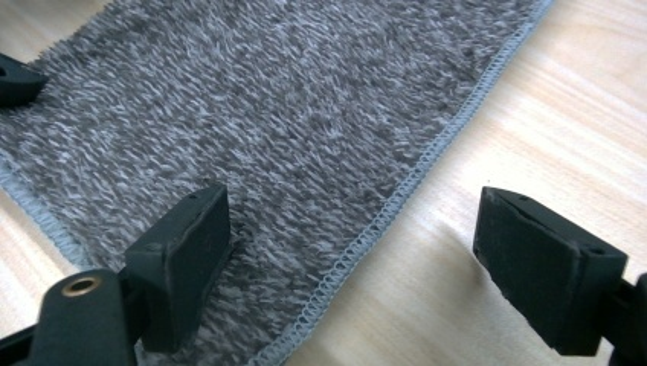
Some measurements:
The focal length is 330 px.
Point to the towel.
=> (267, 98)
